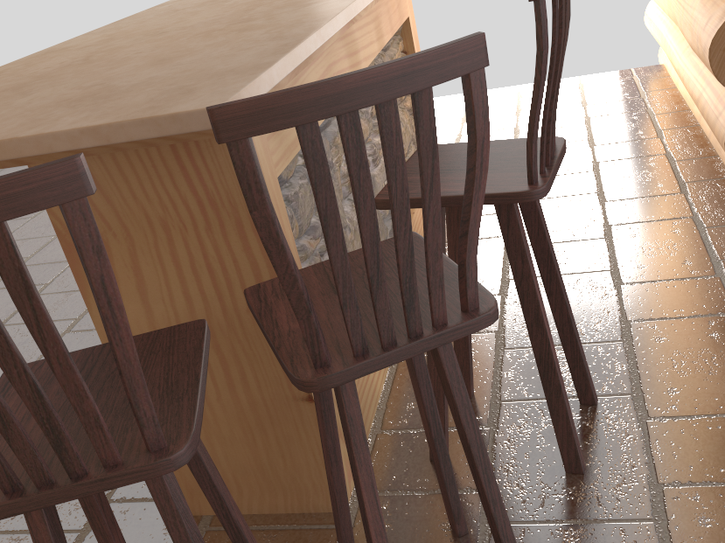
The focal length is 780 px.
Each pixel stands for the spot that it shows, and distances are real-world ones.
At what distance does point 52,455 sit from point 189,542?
266 millimetres

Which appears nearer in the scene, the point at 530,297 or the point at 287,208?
the point at 530,297

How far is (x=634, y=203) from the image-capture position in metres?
3.58

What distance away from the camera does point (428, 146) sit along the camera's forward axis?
1.11m

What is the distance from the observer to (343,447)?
7.27 feet

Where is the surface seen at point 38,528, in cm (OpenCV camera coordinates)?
(-51, 41, 126)

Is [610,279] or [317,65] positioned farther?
[610,279]

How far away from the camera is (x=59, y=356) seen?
3.37ft

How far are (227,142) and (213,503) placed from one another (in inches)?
33.6

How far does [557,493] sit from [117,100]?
1.47m

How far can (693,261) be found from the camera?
9.84ft

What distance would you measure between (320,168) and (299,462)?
4.14ft

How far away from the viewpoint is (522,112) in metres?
5.23

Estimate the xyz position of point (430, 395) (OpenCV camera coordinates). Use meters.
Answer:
(0.15, 0.28, 1.73)

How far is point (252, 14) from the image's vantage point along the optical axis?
2.45 m

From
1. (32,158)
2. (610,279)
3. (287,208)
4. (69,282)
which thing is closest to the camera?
(32,158)

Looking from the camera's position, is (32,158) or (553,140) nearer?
(32,158)

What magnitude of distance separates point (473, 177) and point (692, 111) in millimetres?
3891

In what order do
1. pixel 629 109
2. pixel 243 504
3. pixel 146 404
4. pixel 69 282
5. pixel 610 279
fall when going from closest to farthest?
pixel 146 404 < pixel 243 504 < pixel 610 279 < pixel 69 282 < pixel 629 109

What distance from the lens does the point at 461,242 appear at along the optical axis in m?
1.26

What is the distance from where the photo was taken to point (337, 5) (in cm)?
222

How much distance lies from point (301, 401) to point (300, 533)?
40cm

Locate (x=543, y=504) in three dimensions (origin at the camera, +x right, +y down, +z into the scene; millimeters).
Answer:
(480, 619, 2050)
